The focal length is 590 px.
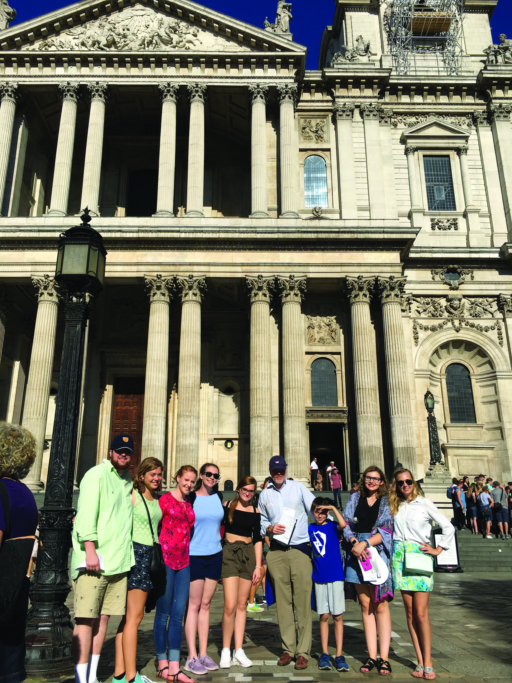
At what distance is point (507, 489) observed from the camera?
2180 cm

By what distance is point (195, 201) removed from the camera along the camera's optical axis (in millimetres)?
26688

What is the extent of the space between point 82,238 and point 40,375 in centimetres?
1635

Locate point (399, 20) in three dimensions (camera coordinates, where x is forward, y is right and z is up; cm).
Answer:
(3278, 804, 1795)

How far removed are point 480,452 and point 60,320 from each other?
20745mm

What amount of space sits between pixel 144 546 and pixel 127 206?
27.5 meters

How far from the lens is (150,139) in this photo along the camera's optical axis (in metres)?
31.5

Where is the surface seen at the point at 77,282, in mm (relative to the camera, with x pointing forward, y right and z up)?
(8922, -2716, 895)

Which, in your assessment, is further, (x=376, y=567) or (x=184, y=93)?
(x=184, y=93)

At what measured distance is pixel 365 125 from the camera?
95.9 feet

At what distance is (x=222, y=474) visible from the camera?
26.6 metres

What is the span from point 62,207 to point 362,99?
620 inches

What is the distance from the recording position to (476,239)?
28781mm

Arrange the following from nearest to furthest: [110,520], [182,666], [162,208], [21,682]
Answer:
[21,682], [110,520], [182,666], [162,208]

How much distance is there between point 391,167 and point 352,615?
23.5m

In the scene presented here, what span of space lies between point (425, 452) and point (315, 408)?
202 inches

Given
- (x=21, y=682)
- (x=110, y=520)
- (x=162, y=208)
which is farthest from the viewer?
(x=162, y=208)

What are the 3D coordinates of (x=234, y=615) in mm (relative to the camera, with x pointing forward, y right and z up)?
(7188, -269, -3361)

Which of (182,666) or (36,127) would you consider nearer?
(182,666)

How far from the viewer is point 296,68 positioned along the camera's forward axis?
28.7m

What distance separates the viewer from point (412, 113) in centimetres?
3066

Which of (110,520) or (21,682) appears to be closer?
(21,682)

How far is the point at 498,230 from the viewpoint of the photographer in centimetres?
2886
